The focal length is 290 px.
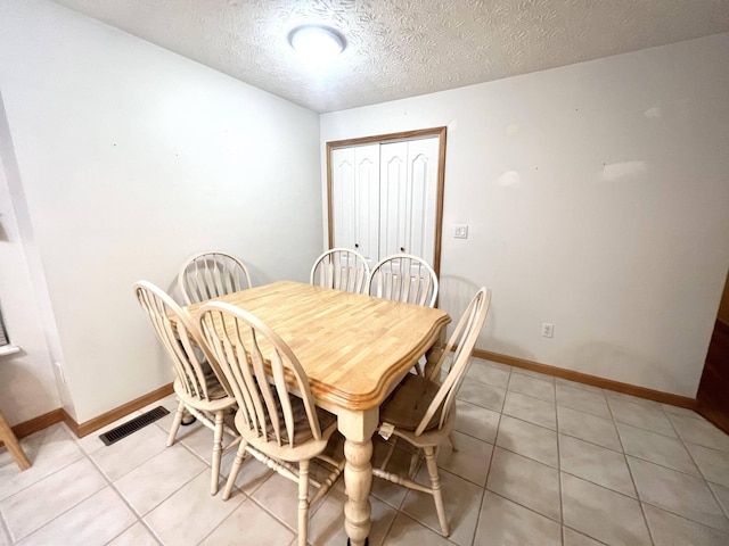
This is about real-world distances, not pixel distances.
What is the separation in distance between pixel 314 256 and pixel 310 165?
3.07 ft

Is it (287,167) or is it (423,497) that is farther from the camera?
(287,167)

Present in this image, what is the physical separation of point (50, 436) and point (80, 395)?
11.3 inches

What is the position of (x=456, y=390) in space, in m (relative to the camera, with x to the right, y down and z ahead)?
(0.33, 0.43, 1.05)

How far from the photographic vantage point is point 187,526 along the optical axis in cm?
117

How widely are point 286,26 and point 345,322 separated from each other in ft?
5.19

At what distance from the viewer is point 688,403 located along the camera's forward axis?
187cm

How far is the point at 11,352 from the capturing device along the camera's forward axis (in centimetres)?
150

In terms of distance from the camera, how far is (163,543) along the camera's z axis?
111 cm

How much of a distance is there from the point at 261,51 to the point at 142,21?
1.93 ft

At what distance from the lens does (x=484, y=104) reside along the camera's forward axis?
7.22 feet

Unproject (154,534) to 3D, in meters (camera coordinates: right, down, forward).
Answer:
(-0.83, 1.03, 1.14)

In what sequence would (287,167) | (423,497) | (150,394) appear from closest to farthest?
(423,497) → (150,394) → (287,167)

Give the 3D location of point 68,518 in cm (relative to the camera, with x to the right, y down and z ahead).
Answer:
(-122, 101, 120)

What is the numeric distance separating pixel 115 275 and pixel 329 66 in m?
1.88

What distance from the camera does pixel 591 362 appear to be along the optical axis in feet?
6.95

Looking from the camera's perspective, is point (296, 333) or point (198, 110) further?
point (198, 110)

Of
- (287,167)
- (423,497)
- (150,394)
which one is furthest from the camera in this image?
(287,167)

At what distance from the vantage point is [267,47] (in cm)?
173

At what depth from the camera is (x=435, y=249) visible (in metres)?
2.55

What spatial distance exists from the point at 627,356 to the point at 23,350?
3691 mm

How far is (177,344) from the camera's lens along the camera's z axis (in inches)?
47.9

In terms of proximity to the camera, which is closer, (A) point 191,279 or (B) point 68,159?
(B) point 68,159
